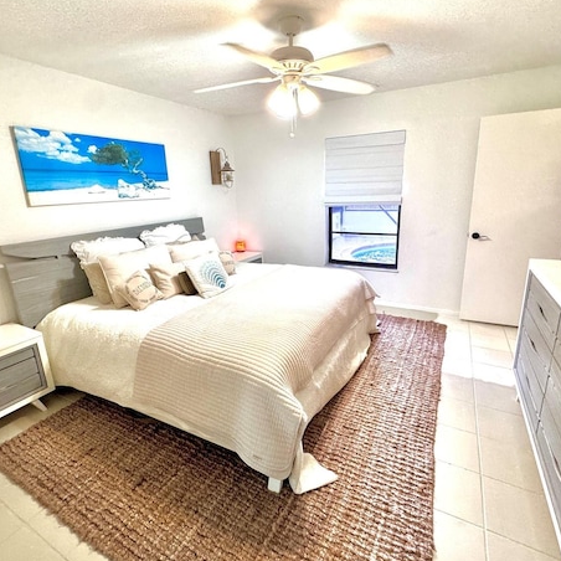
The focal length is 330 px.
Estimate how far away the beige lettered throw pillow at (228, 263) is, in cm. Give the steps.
Edges: (224, 251), (233, 275)
Physical span ~ 24.1 cm
Apparent span = sqrt((233 - 224)**2 + (275 - 251)**2) = 26 px
Distance from the camera = focal length * physical span / apparent span = 330 * 24.1 / 26 = 305.9 cm
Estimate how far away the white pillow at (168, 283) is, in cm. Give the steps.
Edges: (148, 270), (184, 270)
Physical span ~ 28.5 cm
Apparent span = 184 - 148 = 36 px
Distance from the camera = focal length * physical span / apparent span = 330 * 28.5 / 36 = 261.2 cm
